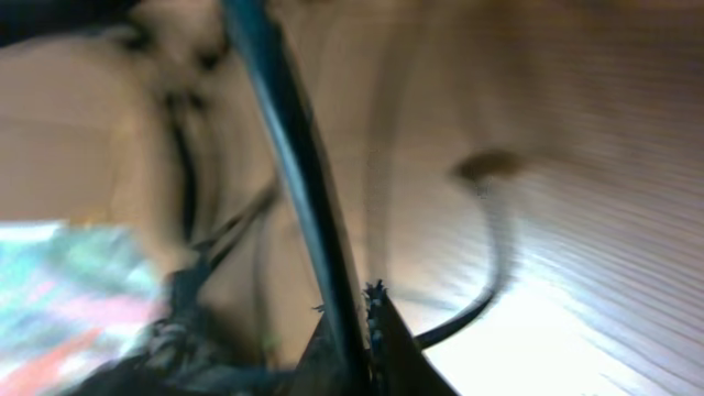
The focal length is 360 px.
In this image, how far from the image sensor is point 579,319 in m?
0.185

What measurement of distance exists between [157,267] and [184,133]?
0.817 feet

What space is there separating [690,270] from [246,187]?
14.60 inches

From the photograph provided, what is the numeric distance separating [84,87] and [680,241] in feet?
2.804

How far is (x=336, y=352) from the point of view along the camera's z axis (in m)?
0.068

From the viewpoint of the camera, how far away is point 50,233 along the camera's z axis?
741 millimetres

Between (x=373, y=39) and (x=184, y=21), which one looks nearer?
(x=373, y=39)

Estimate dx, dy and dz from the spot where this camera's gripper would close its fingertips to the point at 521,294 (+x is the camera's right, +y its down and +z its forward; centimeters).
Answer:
(10.0, 2.2, 11.0)

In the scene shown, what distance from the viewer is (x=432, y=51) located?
0.796 feet

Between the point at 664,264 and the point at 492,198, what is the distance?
0.085 meters

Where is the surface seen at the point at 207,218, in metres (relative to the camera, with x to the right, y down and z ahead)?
(-0.190, 0.030, 0.480)

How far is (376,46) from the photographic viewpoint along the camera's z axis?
0.277m

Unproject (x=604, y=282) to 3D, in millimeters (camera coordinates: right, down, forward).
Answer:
(128, 43, 178)

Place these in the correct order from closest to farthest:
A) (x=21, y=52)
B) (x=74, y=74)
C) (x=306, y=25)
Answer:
(x=306, y=25) < (x=21, y=52) < (x=74, y=74)

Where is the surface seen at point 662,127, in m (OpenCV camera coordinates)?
(0.144, -0.032, 0.162)

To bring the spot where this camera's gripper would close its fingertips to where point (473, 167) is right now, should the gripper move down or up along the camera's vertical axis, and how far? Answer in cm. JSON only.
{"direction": "up", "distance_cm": 5.3}

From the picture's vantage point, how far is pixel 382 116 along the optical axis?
0.898ft

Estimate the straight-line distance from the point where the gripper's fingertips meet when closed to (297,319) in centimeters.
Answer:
27.3

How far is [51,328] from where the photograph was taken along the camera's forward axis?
0.801 metres

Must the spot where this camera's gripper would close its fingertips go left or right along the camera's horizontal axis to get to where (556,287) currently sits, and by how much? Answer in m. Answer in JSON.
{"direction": "right", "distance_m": 0.113}

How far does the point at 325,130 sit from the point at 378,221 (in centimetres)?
9.9

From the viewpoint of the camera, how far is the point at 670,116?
160mm

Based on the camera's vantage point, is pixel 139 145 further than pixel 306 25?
Yes

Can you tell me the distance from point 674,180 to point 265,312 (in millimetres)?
355

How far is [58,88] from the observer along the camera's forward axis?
25.36 inches

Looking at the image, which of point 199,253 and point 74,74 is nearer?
point 199,253

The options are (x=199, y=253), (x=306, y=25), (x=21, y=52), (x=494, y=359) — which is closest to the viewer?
(x=494, y=359)
